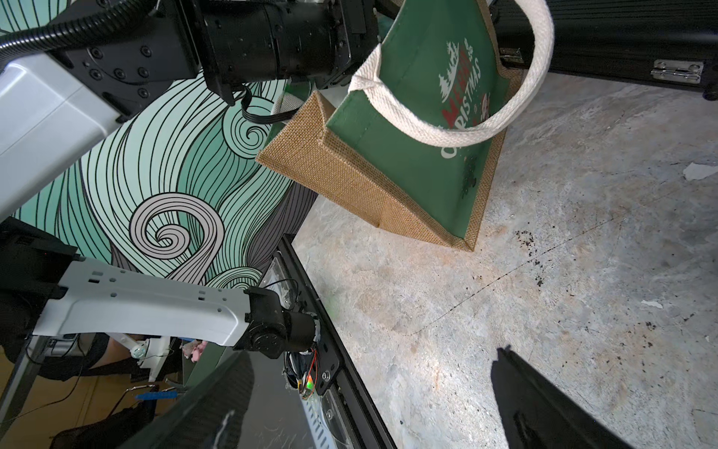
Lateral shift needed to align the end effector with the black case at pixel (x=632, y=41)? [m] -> That's 0.241 m to the right.
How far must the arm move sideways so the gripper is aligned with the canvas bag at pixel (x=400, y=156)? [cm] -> Maybe 3.1 cm to the right.
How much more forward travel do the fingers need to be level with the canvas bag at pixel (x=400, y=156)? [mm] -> 171 mm ahead.
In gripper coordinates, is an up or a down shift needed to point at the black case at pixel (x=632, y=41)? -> Shift up.
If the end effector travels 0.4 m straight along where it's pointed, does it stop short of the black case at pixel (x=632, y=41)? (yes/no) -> no
